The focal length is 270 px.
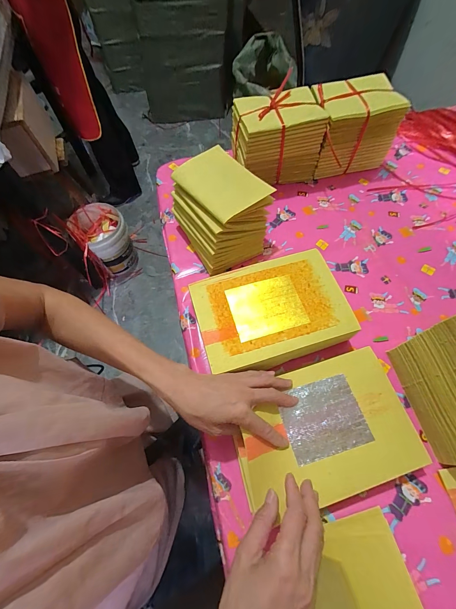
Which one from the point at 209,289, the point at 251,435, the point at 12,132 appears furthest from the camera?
the point at 12,132

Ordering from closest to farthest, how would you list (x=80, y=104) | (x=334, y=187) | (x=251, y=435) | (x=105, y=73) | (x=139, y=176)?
(x=251, y=435) < (x=334, y=187) < (x=80, y=104) < (x=139, y=176) < (x=105, y=73)

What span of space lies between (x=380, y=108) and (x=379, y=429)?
564mm

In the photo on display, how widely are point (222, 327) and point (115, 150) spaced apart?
173.4 centimetres

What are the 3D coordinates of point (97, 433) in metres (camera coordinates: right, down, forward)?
(-0.117, 0.115, 0.242)

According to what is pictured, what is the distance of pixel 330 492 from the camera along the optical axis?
0.333 metres

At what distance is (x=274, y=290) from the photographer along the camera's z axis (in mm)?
425

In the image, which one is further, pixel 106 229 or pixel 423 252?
pixel 106 229

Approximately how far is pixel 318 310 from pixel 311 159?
346 mm

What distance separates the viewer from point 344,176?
604mm

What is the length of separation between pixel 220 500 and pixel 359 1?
1.360 metres

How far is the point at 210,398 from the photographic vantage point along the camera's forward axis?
12.64 inches

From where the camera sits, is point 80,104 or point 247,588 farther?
point 80,104

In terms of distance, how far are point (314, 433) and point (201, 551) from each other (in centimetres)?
30.6

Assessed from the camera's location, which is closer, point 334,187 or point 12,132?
point 334,187

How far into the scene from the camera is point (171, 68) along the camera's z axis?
5.385 ft

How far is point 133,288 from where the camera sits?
137.9 centimetres

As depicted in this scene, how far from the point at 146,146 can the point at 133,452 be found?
2027mm

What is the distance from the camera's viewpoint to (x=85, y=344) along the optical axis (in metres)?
0.341

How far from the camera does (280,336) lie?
0.391 metres

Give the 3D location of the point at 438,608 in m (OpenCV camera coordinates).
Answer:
(0.239, 0.345, 0.306)

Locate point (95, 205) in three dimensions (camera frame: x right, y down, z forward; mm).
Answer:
(-628, -465, 1275)

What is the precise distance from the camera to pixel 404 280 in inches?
19.56
